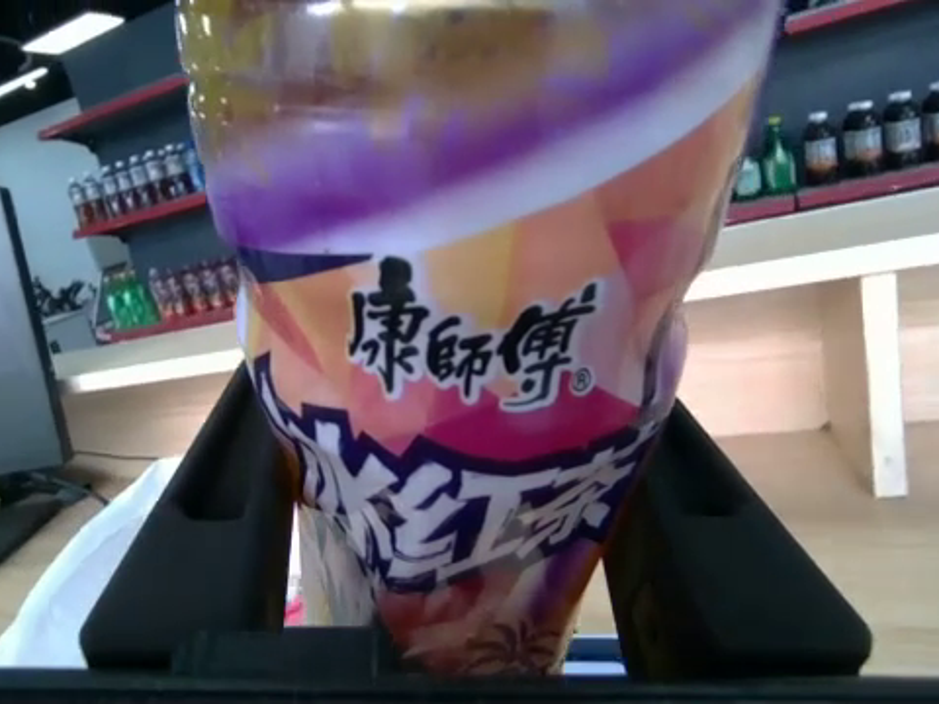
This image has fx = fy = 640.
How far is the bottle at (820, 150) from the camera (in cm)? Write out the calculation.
Real size: about 17.6 cm
Edge pixels: (817, 112), (823, 182)
Apparent size = sqrt((823 - 817)^2 + (182 - 112)^2) = 70 px
Distance = focal length * real size / apparent size = 640 * 17.6 / 70 = 160.9 cm
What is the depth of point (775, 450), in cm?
49.2
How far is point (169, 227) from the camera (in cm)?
233.0
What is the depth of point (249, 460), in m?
0.091
